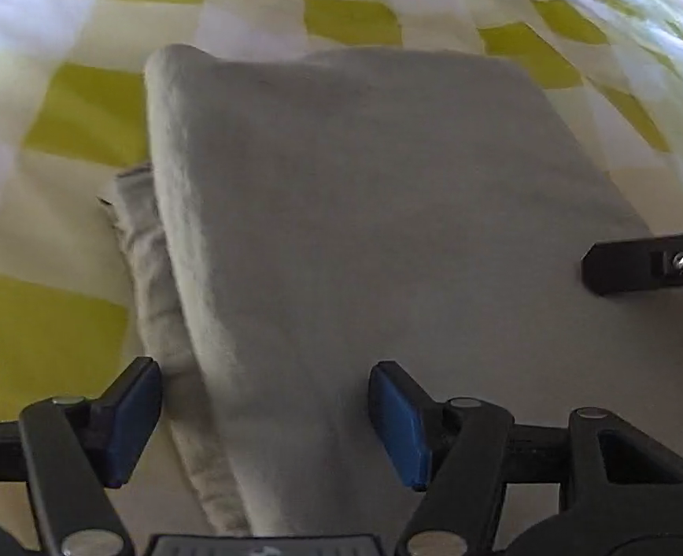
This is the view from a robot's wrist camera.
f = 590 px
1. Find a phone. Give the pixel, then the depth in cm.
not found
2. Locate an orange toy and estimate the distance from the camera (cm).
not in view
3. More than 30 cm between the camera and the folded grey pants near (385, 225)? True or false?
false
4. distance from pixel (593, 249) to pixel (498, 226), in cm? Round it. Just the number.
4
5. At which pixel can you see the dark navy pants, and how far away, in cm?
dark navy pants not found
